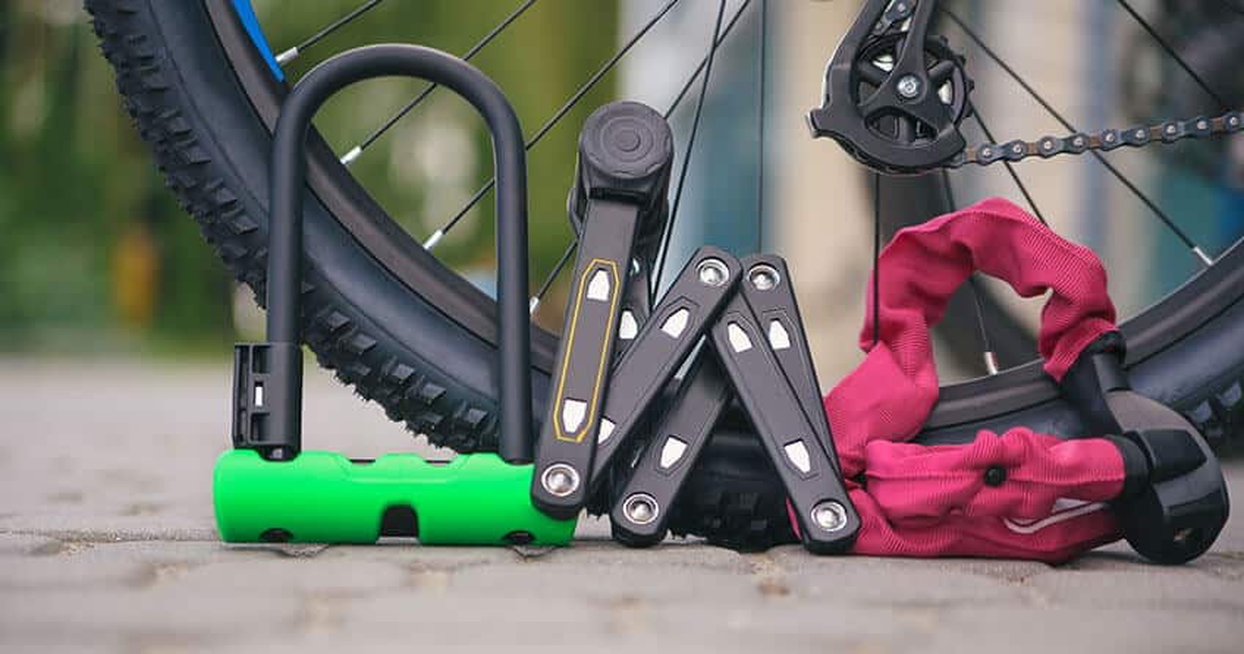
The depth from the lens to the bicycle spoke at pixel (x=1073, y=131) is 104.8 centimeters.
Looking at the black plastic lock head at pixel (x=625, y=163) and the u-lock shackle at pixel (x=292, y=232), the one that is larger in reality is the u-lock shackle.
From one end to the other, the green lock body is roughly 17.1 centimeters.
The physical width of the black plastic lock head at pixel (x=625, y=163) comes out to 4.8 centimeters.
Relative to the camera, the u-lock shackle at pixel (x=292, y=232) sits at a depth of 93.1 centimeters.
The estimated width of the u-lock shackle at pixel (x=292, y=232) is 12.6 centimeters.
